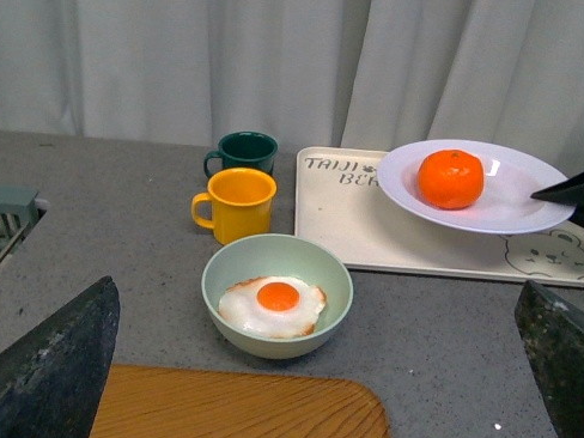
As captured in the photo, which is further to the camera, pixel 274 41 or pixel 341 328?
pixel 274 41

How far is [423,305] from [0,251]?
516 millimetres

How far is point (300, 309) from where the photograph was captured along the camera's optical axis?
1.454 ft

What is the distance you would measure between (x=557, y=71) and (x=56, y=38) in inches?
27.76

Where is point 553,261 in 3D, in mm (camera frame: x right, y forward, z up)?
(308, 575, -50)

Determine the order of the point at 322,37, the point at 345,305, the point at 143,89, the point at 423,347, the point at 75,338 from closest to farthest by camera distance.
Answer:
the point at 75,338 < the point at 345,305 < the point at 423,347 < the point at 322,37 < the point at 143,89

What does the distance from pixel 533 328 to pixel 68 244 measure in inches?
20.85

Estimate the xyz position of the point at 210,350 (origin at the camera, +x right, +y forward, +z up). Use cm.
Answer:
(-7.3, 42.3, -11.6)

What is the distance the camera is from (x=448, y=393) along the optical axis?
0.410m

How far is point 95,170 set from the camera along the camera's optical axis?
67.2 centimetres

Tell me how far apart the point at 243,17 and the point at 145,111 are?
0.209 m

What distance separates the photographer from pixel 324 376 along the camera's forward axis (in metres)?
0.411

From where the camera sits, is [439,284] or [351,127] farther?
[351,127]

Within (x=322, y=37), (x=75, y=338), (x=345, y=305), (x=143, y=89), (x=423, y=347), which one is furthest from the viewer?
(x=143, y=89)

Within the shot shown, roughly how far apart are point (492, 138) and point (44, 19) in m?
0.672

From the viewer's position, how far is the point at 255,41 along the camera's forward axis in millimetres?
658

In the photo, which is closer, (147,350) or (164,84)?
(147,350)

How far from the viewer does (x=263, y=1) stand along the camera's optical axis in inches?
24.64

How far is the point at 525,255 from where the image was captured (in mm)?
580

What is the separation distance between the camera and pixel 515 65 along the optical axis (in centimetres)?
65.3

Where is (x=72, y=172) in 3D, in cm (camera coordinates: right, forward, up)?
(-31.2, 66.2, 6.5)

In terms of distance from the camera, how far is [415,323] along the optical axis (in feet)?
1.558

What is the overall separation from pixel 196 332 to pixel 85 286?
0.132 meters
